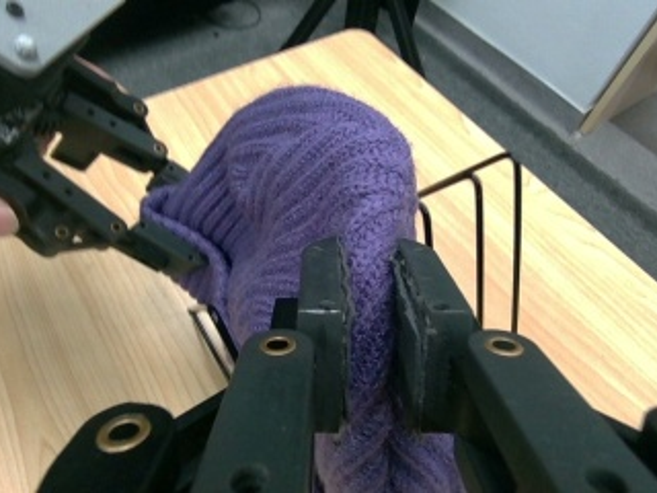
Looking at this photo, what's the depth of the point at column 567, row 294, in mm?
376
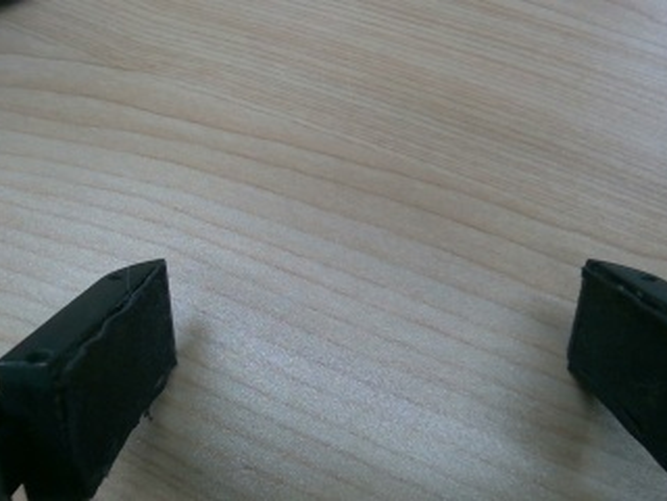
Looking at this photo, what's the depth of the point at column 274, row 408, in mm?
95
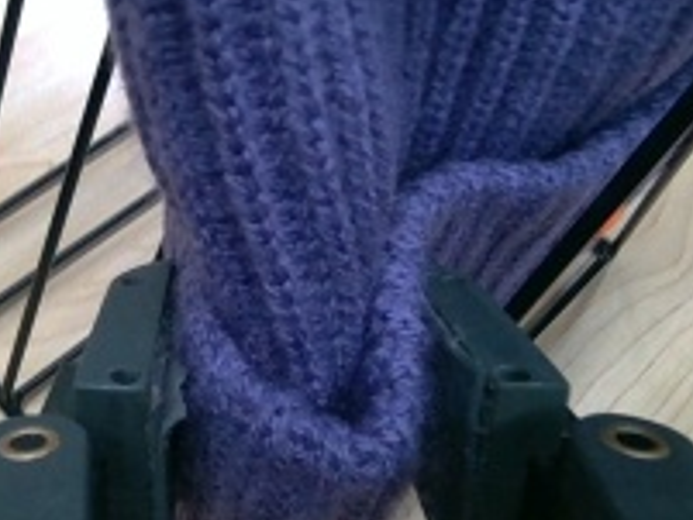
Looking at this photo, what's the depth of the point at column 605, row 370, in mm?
258
